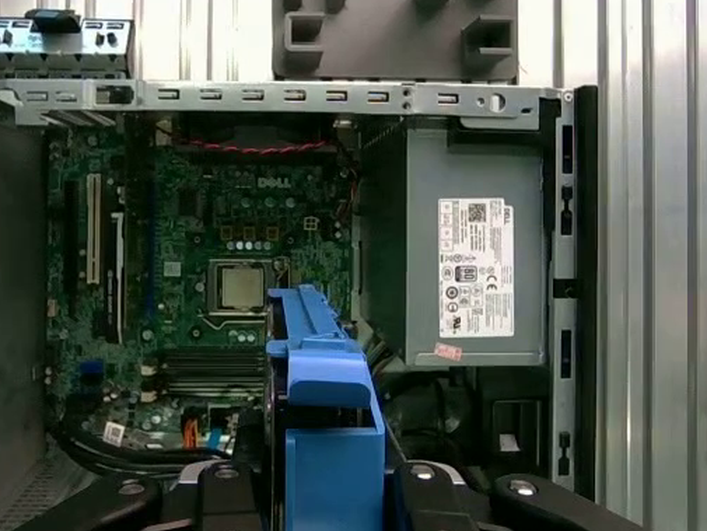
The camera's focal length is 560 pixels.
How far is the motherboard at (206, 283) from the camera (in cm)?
44.5
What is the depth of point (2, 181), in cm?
35.5
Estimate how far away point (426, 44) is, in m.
0.461
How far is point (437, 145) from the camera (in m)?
0.309
